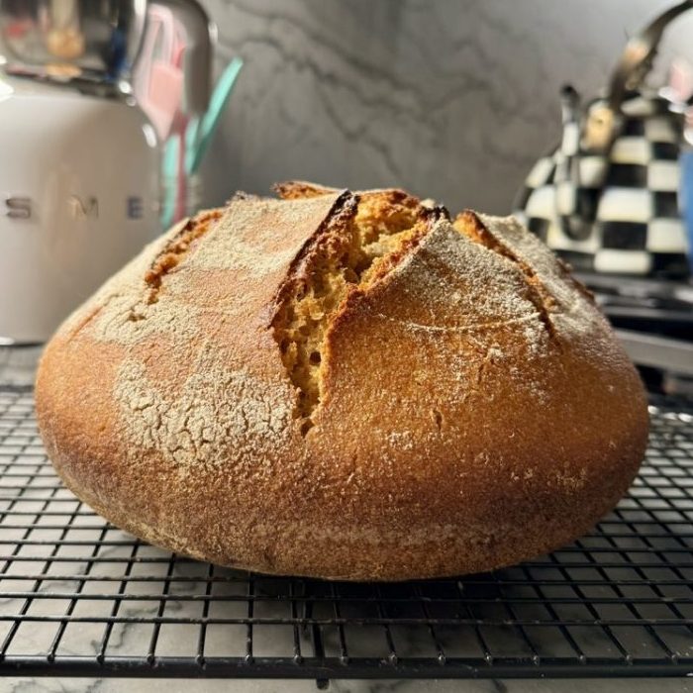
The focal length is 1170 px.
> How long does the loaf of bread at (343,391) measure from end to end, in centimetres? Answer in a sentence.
The span of the loaf of bread at (343,391) along its longest direction is 21.5 centimetres.
